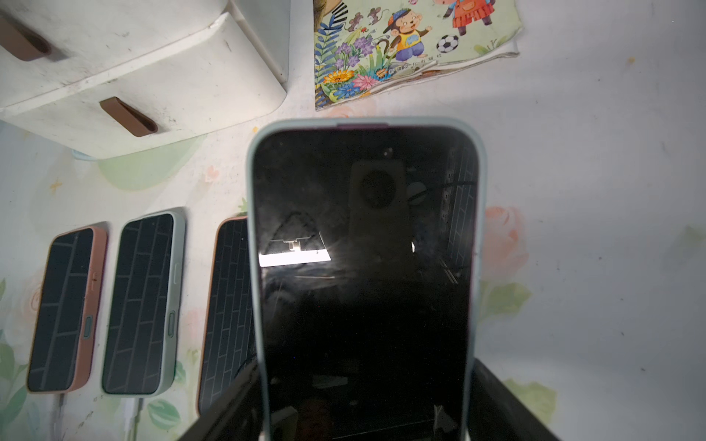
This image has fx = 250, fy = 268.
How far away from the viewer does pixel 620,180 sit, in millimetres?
155 millimetres.
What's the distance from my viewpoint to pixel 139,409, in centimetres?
22.0 centimetres.
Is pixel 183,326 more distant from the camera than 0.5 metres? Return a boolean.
False
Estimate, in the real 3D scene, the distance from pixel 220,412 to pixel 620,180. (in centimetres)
23.3 centimetres.
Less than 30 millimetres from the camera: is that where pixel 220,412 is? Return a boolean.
False
